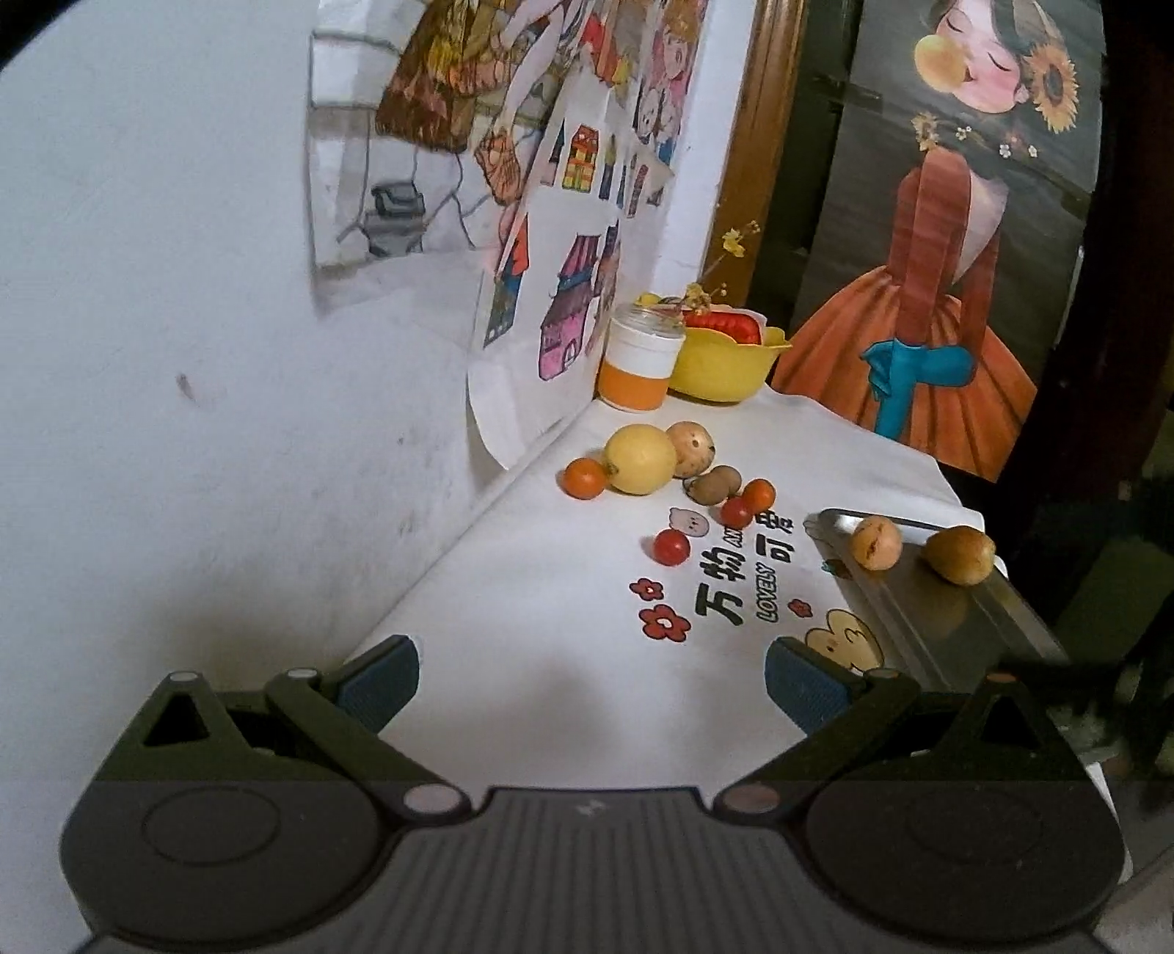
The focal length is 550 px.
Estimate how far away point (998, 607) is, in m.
0.392
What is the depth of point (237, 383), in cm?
13.5
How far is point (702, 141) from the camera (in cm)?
67.5
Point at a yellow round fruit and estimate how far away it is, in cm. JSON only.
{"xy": [637, 455], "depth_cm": 41.5}
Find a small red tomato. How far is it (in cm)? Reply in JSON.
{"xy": [670, 548], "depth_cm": 35.9}
